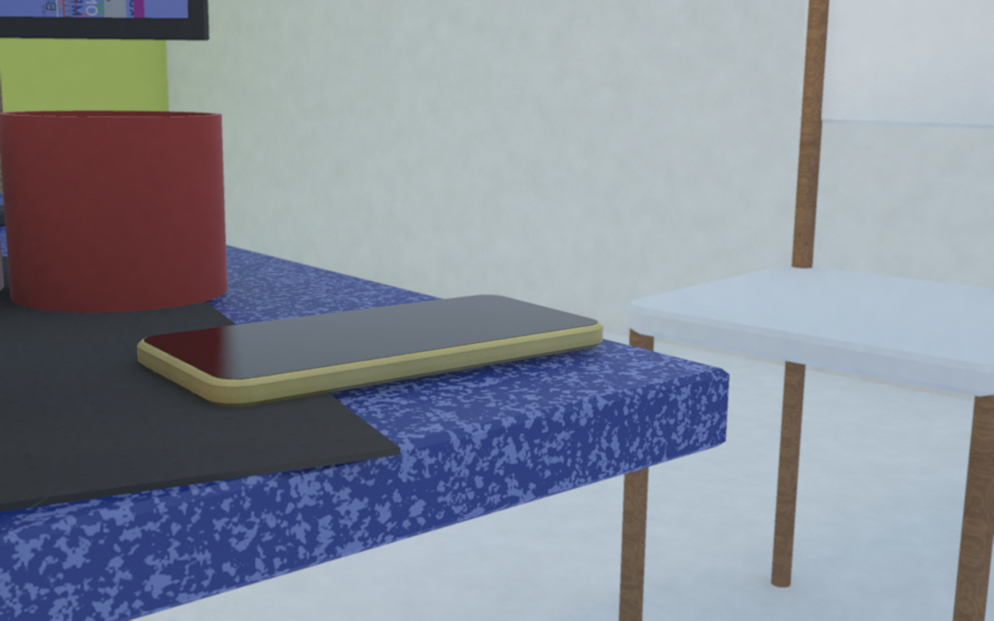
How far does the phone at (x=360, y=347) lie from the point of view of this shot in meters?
It's about 0.37 metres away.

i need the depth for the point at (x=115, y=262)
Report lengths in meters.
Around 0.46 metres.

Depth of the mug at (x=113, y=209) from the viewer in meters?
Its depth is about 0.46 metres.

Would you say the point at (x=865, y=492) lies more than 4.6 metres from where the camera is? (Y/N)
N.

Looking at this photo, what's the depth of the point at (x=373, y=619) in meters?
Close to 1.52 metres.

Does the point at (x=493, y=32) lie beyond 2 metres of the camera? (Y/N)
Y.

